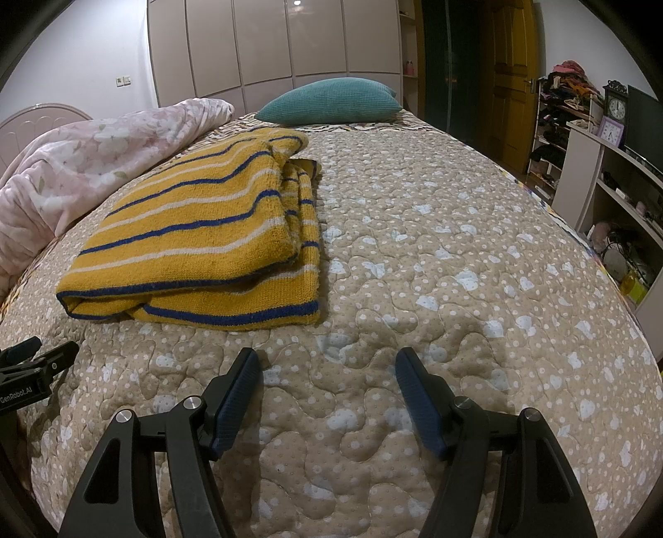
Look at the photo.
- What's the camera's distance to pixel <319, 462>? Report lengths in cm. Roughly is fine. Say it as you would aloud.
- Eight centimetres.
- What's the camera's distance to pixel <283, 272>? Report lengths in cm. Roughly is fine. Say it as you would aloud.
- Thirteen centimetres.
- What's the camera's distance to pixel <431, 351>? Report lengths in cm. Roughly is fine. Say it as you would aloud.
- Twelve centimetres.
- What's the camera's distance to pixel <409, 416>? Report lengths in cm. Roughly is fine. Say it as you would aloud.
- Ten centimetres.
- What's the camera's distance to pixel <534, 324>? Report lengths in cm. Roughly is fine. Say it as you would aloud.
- Eleven centimetres.
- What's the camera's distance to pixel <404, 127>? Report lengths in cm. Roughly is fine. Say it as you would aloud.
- Fifty-six centimetres.
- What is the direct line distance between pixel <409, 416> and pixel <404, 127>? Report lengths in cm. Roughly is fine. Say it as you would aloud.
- Sixty-nine centimetres.
